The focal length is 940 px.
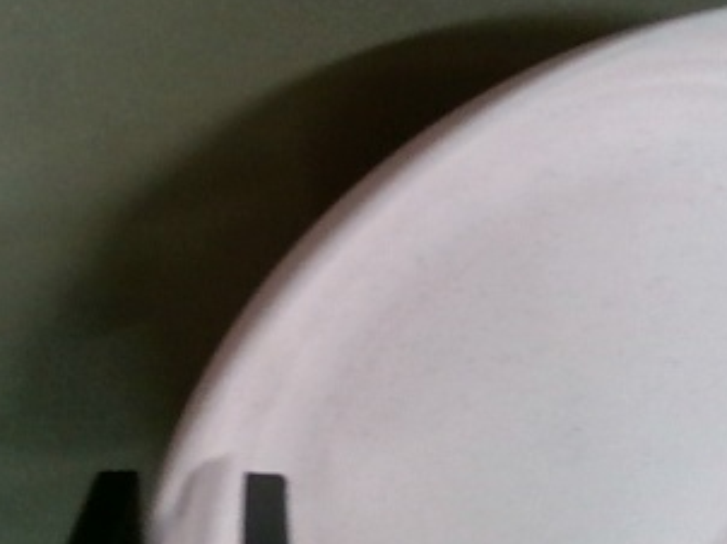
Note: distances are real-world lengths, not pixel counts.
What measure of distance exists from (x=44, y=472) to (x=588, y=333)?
0.103 meters

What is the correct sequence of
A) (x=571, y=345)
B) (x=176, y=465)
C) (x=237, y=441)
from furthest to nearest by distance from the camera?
(x=571, y=345), (x=237, y=441), (x=176, y=465)

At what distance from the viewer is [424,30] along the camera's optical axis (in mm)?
153

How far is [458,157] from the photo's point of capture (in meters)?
0.152

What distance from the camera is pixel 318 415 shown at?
0.166m

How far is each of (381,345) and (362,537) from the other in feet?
0.142

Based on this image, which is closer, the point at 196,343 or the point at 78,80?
the point at 78,80

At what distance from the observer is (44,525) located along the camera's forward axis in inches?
6.73

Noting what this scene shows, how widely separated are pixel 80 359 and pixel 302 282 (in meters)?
0.048

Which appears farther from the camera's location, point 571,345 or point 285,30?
point 571,345

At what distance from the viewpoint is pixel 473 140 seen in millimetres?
150

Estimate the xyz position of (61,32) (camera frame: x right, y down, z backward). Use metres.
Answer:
(-0.045, -0.035, -0.132)

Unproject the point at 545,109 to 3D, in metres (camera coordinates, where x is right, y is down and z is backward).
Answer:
(0.028, -0.026, -0.151)

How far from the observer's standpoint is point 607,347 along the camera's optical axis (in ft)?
0.606

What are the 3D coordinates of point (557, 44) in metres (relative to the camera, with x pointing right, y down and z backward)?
(0.033, -0.039, -0.163)

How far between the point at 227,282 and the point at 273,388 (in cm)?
2.0

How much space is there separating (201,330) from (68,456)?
0.110 ft

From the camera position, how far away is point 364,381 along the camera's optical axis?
166 mm

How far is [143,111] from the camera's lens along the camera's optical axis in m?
0.142

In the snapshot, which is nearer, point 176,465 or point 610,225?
point 176,465

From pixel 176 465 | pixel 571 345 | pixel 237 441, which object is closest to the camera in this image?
pixel 176 465

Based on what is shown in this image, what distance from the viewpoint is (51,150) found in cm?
13.9

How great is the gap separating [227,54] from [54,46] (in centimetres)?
2.7
